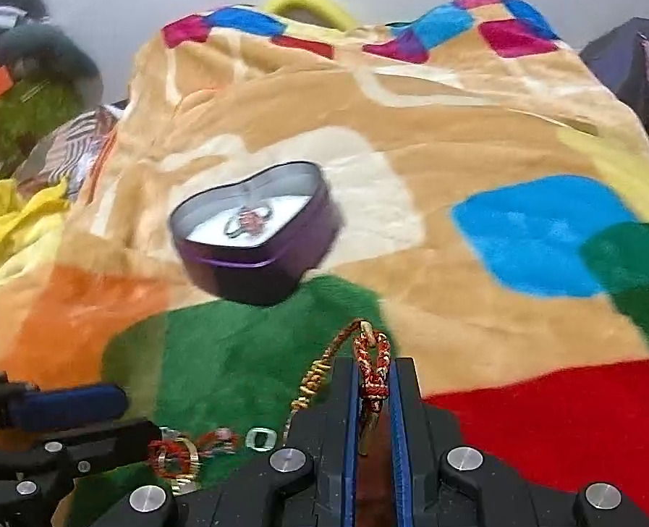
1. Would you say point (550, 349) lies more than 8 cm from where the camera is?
yep
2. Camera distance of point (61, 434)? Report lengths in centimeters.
14 cm
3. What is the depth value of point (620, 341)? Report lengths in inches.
6 in
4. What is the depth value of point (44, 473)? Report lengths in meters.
0.12 m
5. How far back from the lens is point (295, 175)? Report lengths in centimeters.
29 cm
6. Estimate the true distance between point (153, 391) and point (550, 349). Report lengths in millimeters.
180 mm
